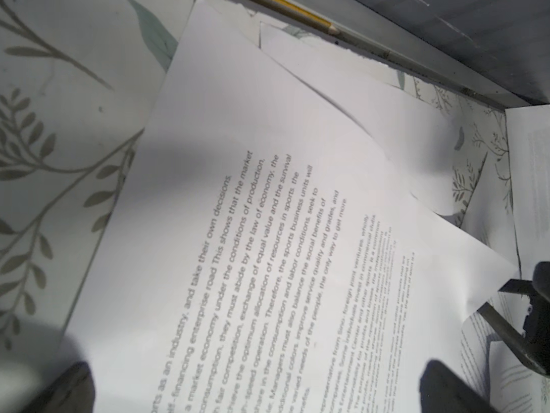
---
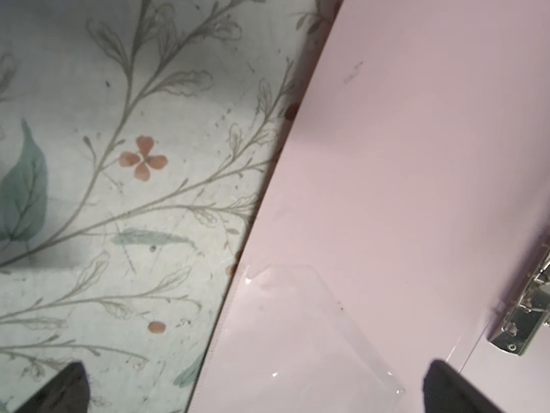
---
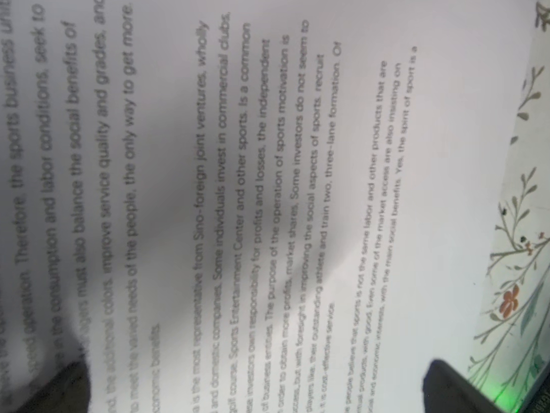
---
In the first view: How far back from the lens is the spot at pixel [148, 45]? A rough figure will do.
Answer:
11 cm
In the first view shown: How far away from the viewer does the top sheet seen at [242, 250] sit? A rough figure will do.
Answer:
14 cm
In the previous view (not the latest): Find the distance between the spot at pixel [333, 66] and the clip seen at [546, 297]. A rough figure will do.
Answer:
28 cm
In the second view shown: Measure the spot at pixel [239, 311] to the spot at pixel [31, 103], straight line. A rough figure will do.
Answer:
11 cm
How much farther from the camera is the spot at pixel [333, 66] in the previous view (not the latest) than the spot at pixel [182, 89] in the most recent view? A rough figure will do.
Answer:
4 cm
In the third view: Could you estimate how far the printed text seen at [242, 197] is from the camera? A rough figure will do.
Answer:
11 cm
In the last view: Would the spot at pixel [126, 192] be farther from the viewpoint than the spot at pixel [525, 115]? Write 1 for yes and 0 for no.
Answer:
0
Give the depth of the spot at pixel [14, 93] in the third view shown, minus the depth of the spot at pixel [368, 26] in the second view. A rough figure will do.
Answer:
-6 cm
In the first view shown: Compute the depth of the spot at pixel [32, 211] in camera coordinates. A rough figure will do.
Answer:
9 cm
